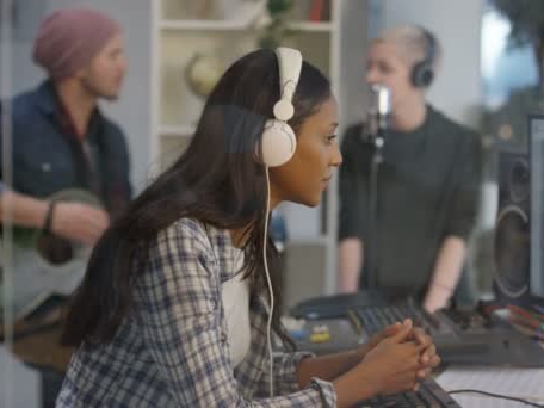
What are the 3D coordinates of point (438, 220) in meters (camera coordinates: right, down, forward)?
(0.46, 0.04, 2.67)

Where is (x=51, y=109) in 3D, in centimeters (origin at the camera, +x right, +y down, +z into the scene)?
(-61, -26, 262)

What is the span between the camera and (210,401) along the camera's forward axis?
1.01 metres

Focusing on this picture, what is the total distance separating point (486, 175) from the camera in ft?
8.72

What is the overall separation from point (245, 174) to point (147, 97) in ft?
5.28

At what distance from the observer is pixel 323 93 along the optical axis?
1120mm

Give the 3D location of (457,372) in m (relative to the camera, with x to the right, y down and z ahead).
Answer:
(0.27, 0.24, 1.37)

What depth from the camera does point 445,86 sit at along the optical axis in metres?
2.60

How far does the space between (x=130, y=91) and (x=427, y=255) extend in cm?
94

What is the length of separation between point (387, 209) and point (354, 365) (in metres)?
1.51

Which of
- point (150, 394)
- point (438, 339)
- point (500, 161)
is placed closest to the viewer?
point (150, 394)

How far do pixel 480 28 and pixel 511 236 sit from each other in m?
1.11

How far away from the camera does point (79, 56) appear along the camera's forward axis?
2624 mm

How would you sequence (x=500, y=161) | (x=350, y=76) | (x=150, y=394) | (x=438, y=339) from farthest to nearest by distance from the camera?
(x=350, y=76) → (x=500, y=161) → (x=438, y=339) → (x=150, y=394)

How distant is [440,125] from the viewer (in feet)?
8.56

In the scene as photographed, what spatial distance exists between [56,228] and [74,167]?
0.57ft

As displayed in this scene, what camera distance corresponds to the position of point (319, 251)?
264cm

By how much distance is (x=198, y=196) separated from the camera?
3.63 ft

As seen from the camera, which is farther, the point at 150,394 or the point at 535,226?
the point at 535,226

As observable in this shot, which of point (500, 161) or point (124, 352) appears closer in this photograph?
point (124, 352)

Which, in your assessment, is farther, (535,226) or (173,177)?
(535,226)

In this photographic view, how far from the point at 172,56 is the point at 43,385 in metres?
0.99

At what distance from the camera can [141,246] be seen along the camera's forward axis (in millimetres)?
1067
